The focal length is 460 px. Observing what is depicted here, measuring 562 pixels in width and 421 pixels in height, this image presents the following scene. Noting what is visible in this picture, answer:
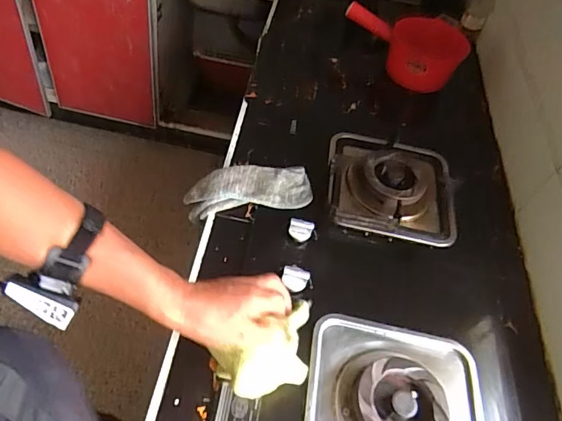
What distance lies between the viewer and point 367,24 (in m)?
1.08

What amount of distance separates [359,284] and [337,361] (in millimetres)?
136

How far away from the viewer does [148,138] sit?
6.003 ft

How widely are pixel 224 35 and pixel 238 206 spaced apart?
46.02 inches

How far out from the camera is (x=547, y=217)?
0.81 metres

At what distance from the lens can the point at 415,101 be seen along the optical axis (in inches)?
40.54

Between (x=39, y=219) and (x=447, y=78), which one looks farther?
(x=447, y=78)

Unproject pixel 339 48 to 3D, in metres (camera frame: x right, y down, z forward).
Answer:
(0.137, -0.386, 1.100)

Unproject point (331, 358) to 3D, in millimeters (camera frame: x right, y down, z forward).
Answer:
(68, 205, 664)

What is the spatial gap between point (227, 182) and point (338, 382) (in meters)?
0.35

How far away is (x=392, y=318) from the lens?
0.70 metres

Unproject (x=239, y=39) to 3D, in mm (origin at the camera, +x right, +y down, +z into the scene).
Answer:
(-162, -658, 1740)

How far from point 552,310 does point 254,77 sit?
0.72m

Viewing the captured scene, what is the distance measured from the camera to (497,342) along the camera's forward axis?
0.72 meters

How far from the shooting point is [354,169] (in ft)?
2.83

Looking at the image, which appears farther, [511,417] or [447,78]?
[447,78]

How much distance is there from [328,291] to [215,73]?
3.895 ft

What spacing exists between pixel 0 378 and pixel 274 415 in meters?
0.34

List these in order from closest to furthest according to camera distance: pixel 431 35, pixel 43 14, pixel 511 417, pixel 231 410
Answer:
pixel 231 410 < pixel 511 417 < pixel 431 35 < pixel 43 14

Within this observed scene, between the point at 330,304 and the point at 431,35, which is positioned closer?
the point at 330,304

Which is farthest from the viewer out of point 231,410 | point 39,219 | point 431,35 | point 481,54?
point 481,54

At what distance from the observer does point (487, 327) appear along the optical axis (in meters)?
0.73

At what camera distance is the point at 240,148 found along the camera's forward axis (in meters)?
0.93
